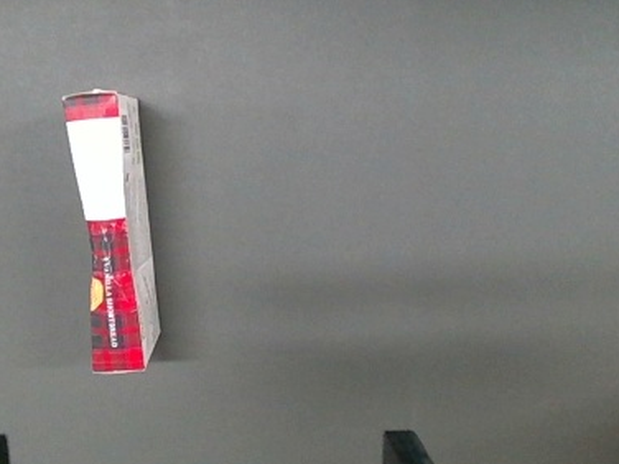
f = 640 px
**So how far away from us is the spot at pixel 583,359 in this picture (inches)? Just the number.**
23.2

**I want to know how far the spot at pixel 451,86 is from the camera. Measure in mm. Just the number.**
527

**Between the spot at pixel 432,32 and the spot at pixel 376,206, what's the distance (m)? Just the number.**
0.145

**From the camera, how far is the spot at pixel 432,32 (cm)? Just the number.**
51.7

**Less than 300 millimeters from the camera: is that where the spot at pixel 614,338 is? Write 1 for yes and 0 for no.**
0

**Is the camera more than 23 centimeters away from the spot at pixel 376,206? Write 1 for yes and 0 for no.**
1

